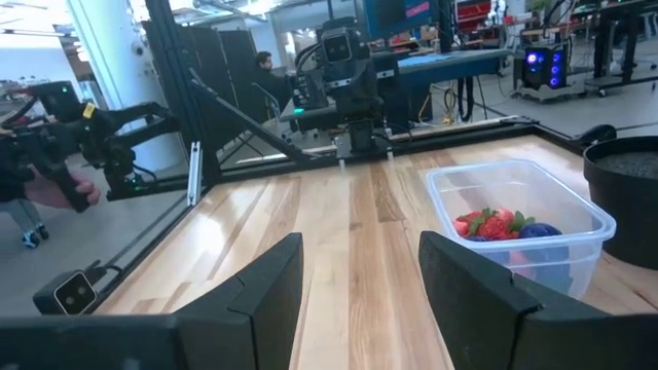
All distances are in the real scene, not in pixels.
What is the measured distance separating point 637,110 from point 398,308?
4319mm

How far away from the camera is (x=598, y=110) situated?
138.32 inches

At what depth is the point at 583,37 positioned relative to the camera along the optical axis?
442.1cm

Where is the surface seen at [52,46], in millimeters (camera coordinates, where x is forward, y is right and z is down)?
(3808, -3190, -1622)

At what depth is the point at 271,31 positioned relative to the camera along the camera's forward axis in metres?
4.362

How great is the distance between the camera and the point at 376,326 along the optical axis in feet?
1.020

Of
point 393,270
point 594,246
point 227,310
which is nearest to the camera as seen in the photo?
point 227,310

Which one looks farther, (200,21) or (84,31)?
(200,21)

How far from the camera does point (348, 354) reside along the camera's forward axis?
0.288 meters

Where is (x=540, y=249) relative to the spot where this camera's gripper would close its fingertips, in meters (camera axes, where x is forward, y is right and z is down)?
(0.139, 0.146, 0.027)

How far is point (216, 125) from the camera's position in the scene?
2.522ft

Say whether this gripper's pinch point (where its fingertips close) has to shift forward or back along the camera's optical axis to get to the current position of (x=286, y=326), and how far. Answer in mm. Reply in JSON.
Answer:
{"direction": "back", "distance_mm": 28}

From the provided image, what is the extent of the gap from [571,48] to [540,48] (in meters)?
0.410

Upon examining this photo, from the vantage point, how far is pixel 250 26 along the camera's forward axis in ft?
14.263

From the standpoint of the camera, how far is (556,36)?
444.8cm

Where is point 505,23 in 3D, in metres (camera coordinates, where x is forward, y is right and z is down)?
(4.797, 2.533, -2.385)

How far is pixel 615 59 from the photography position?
13.538 feet

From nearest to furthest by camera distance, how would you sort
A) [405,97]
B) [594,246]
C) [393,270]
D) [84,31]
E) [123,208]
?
[594,246] < [393,270] < [123,208] < [405,97] < [84,31]

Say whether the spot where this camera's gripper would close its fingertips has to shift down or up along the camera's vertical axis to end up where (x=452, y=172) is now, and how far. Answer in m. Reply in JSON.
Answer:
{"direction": "up", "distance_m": 0.037}

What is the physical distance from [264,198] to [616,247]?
1.732 feet

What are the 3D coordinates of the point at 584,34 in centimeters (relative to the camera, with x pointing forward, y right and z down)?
(439.4, 337.3, -203.7)

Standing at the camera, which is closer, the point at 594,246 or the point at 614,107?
the point at 594,246

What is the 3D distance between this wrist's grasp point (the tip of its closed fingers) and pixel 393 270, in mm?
290

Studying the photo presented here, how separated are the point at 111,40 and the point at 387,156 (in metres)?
4.080

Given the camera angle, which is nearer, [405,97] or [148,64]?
[405,97]

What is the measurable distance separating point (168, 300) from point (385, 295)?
0.862 ft

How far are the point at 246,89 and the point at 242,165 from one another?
3.909 m
